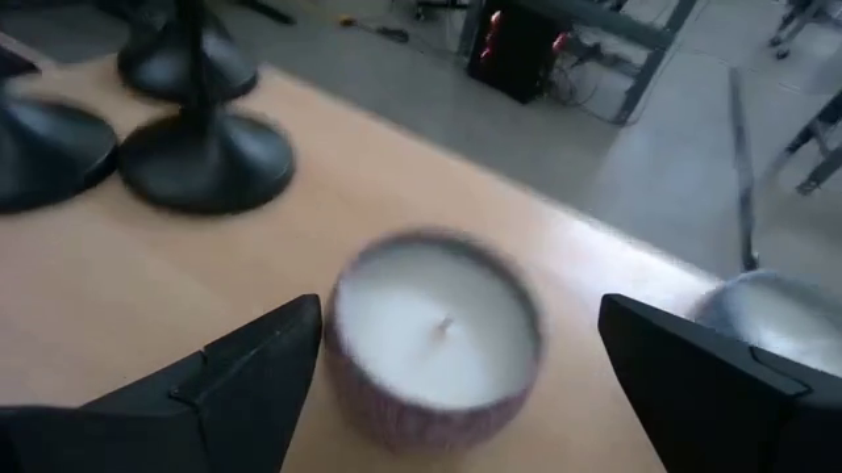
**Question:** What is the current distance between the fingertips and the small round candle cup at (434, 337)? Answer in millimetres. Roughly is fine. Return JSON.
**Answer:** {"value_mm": 15}

